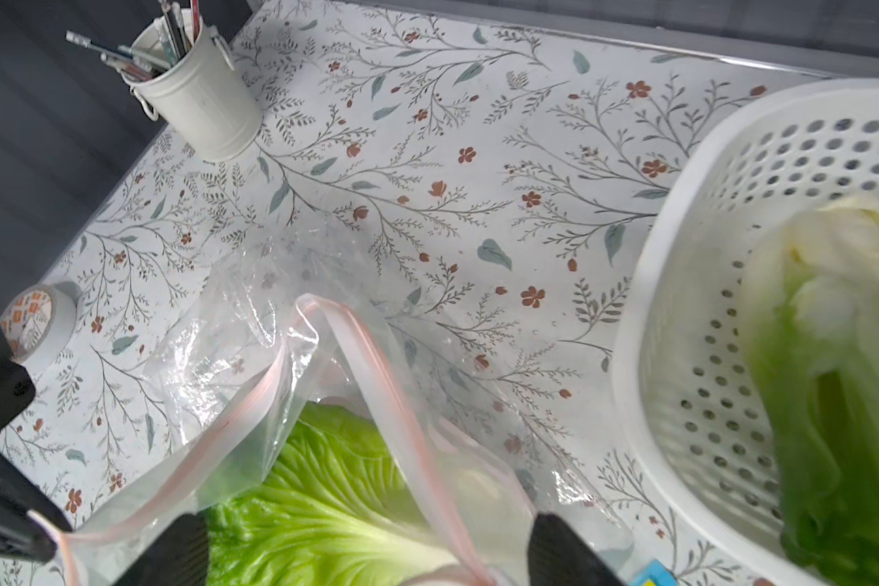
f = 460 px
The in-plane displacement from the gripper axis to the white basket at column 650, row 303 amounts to 14.0 cm right and 2.6 cm down.
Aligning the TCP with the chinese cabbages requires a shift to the left.
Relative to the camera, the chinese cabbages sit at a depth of 22.6 cm.
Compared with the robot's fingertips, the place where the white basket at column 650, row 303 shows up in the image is higher.
